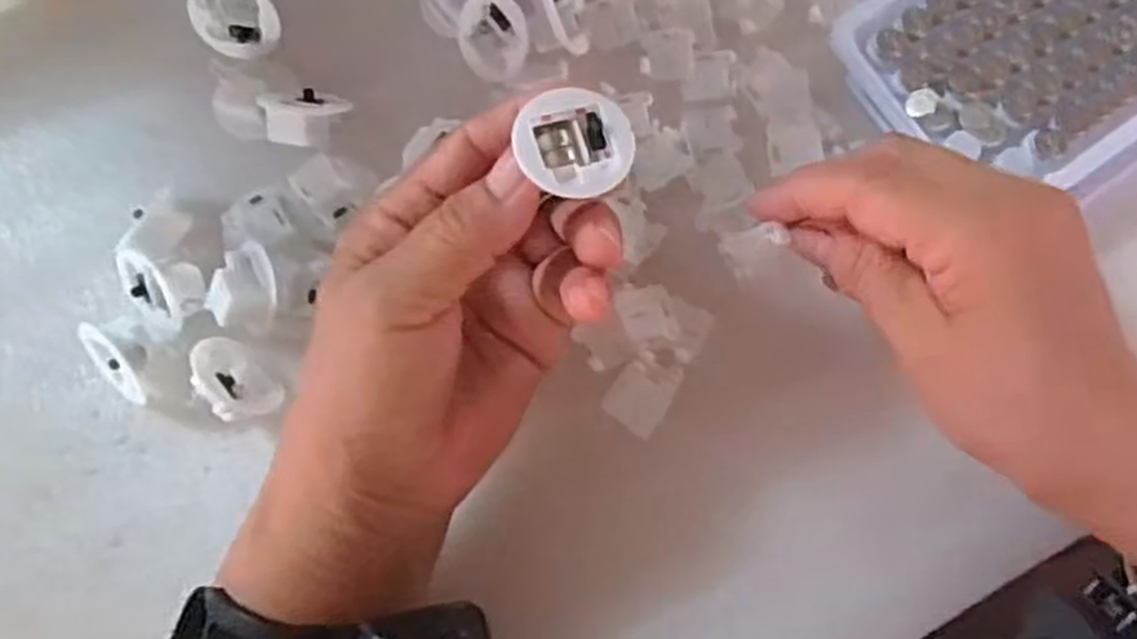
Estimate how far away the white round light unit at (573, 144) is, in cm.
24.8
